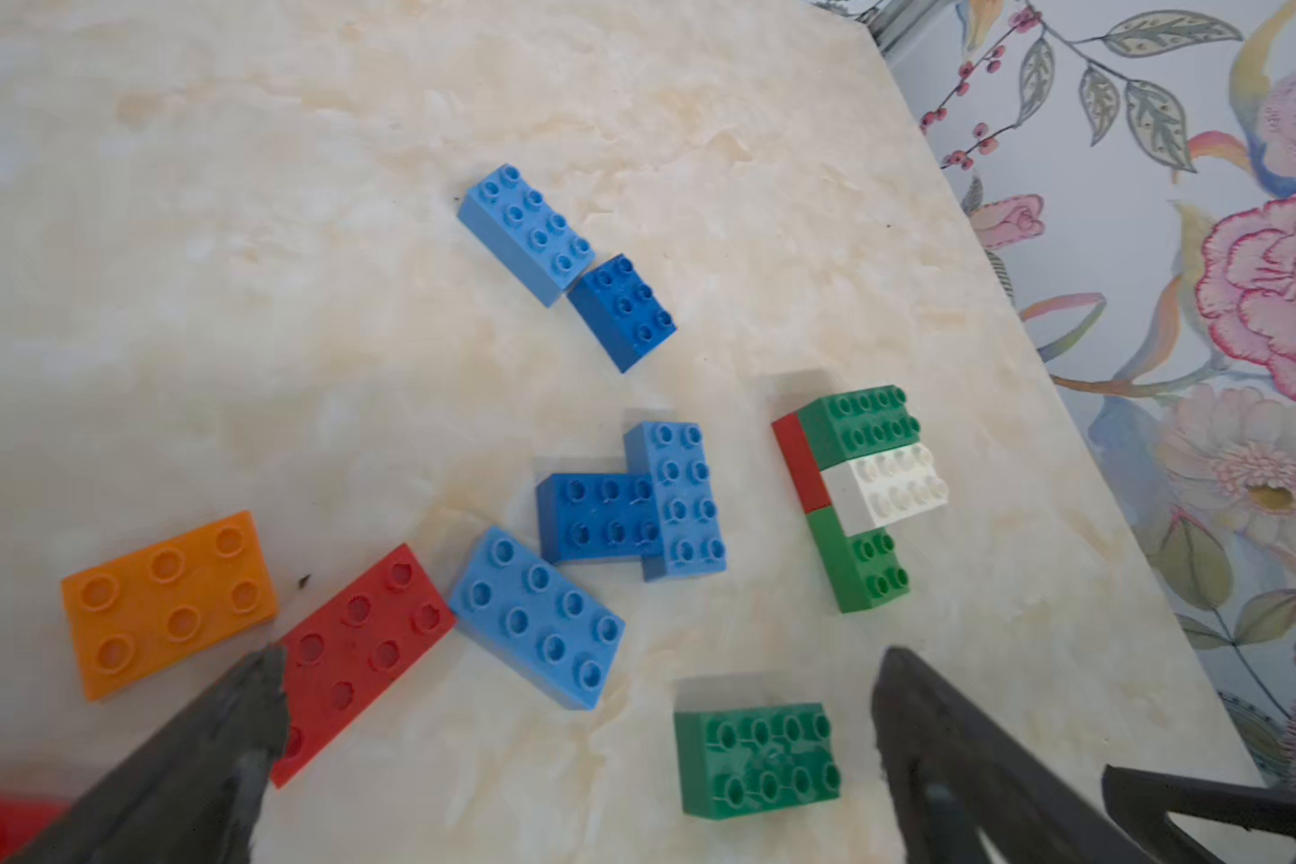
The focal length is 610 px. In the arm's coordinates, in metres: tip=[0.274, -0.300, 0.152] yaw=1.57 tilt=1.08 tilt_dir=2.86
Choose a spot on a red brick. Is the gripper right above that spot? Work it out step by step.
Red brick: pixel (361, 659)
Going straight down, the gripper lands at: (392, 711)
Error right in the image ≈ -0.015 m
Error up in the image ≈ 0.012 m
Image right, in the arm's axes = (cos(yaw), sin(yaw)) = (cos(1.57), sin(1.57)) = (0.001, 1.000)
Image up, in the arm's axes = (-sin(yaw), cos(yaw)) = (-1.000, 0.001)
Move = error right · image right + error up · image up = -0.015 · (0.001, 1.000) + 0.012 · (-1.000, 0.001) = (-0.012, -0.015) m
New position = tip + move = (0.274, -0.300) + (-0.012, -0.015) = (0.262, -0.315) m
Distance to move = √((-0.012)² + (-0.015)²) = 0.019 m
Lined up (within 0.02 m)? 0.019 < 0.02, so yes
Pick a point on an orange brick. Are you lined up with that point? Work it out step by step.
Orange brick: pixel (169, 603)
Going straight down, the gripper lands at: (392, 711)
Error right in the image ≈ -0.069 m
Error up in the image ≈ 0.024 m
Image right, in the arm's axes = (cos(yaw), sin(yaw)) = (cos(1.57), sin(1.57)) = (0.001, 1.000)
Image up, in the arm's axes = (-sin(yaw), cos(yaw)) = (-1.000, 0.001)
Move = error right · image right + error up · image up = -0.069 · (0.001, 1.000) + 0.024 · (-1.000, 0.001) = (-0.024, -0.069) m
New position = tip + move = (0.274, -0.300) + (-0.024, -0.069) = (0.250, -0.369) m
Distance to move = √((-0.024)² + (-0.069)²) = 0.073 m
Lined up (within 0.02 m)? 0.073 ≥ 0.02, so no
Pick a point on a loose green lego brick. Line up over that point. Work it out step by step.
Loose green lego brick: pixel (759, 760)
Going straight down, the gripper lands at: (392, 711)
Error right in the image ≈ 0.133 m
Error up in the image ≈ -0.015 m
Image right, in the arm's axes = (cos(yaw), sin(yaw)) = (cos(1.57), sin(1.57)) = (0.001, 1.000)
Image up, in the arm's axes = (-sin(yaw), cos(yaw)) = (-1.000, 0.001)
Move = error right · image right + error up · image up = 0.133 · (0.001, 1.000) + (-0.015) · (-1.000, 0.001) = (0.015, 0.133) m
New position = tip + move = (0.274, -0.300) + (0.015, 0.133) = (0.289, -0.167) m
Distance to move = √(0.015² + 0.133²) = 0.134 m
Lined up already (within 0.02 m)? 0.134 ≥ 0.02, so no
